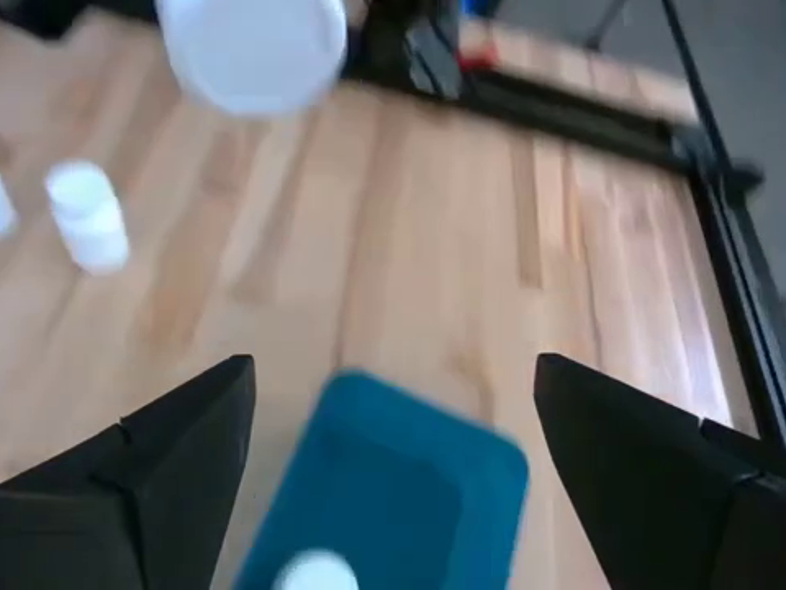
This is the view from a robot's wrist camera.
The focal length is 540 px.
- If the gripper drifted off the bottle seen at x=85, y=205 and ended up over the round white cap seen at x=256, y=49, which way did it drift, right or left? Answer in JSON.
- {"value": "right"}
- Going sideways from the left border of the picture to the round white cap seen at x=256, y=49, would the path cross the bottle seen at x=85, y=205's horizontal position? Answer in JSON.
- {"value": "yes"}
